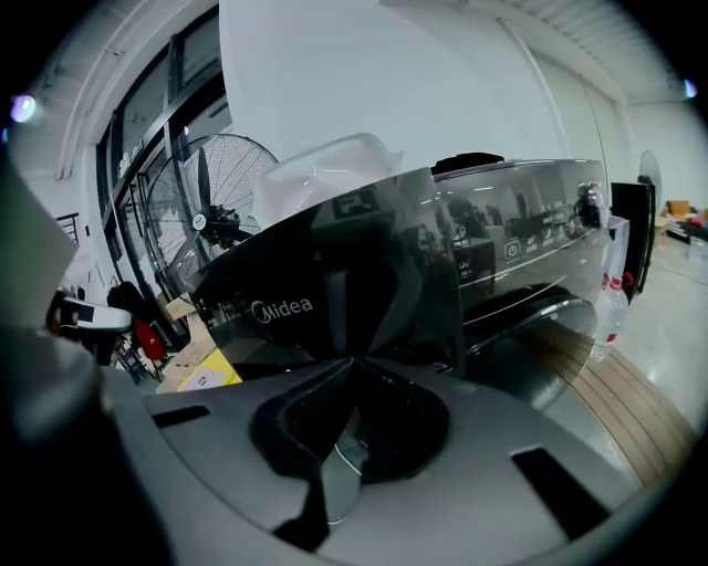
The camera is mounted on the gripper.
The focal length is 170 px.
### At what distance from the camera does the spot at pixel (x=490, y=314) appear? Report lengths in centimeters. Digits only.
13.5

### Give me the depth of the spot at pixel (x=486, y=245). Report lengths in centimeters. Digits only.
12.1

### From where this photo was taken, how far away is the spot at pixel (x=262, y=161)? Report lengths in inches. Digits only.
21.8

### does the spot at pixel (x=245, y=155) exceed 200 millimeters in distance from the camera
Yes.

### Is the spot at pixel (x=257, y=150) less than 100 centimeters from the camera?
Yes.

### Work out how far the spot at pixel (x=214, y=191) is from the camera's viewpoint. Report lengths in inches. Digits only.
22.0

